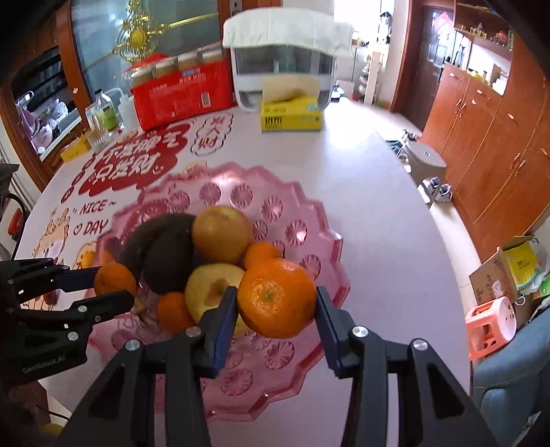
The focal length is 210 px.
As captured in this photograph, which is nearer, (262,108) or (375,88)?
(262,108)

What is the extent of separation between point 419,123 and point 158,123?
296.2cm

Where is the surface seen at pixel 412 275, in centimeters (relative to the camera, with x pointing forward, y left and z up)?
(23.3, -18.1, -5.2)

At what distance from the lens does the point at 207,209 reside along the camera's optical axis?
0.693 feet

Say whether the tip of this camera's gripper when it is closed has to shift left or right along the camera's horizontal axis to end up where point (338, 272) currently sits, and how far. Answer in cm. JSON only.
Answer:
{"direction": "right", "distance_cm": 5.1}

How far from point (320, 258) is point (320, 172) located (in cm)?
20.4

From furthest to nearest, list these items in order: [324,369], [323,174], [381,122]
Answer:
[381,122] → [323,174] → [324,369]

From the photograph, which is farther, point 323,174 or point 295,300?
point 323,174

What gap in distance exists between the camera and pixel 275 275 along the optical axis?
10.5cm

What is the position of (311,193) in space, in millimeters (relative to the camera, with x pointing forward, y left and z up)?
(314, -56, 67)

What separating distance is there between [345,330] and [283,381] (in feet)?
0.266

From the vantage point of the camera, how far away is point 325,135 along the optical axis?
0.416 metres

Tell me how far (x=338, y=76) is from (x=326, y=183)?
3.161 metres

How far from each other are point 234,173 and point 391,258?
23.1 centimetres

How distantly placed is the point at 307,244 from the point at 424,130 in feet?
7.113

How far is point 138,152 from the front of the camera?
422mm

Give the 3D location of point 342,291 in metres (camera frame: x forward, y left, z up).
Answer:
(0.156, -0.053, -0.043)

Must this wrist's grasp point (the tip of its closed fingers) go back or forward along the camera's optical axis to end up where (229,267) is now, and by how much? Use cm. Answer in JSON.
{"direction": "forward", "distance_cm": 5.3}

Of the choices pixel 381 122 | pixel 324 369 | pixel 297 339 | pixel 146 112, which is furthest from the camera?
pixel 381 122

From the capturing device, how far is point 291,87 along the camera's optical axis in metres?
0.373

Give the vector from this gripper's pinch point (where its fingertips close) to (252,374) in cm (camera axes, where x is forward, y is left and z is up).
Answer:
(1.5, 2.0, -7.6)

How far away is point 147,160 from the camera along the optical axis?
0.394 m

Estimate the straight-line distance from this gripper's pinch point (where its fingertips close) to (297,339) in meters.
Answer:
0.057

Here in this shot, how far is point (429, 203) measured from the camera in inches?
46.78

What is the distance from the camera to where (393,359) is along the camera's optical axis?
2.45 inches

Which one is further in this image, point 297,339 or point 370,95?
point 370,95

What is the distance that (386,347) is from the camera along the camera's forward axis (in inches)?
2.66
